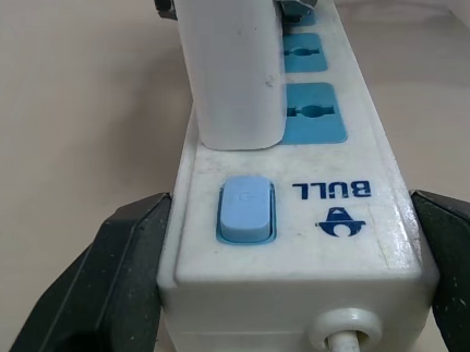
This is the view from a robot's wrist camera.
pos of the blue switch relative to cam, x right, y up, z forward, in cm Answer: (-0.1, -0.8, 9.5)
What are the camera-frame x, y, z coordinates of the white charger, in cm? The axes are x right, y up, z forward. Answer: (-0.3, 2.9, 9.5)
